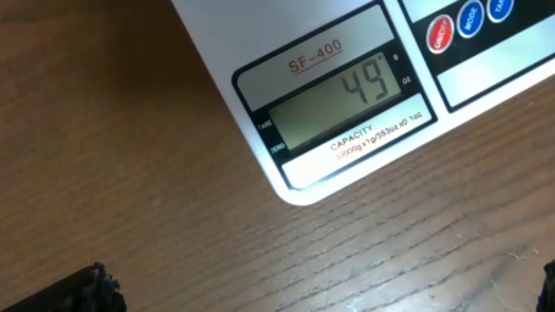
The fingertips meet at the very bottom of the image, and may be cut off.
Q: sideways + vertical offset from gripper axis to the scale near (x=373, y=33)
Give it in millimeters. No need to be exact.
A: 17 mm to the right / 27 mm up
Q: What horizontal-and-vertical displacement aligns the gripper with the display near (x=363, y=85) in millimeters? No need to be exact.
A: 13 mm to the right / 8 mm up
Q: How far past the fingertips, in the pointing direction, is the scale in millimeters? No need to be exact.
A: 114 mm
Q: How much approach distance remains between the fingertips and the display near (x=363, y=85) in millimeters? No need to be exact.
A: 108 mm
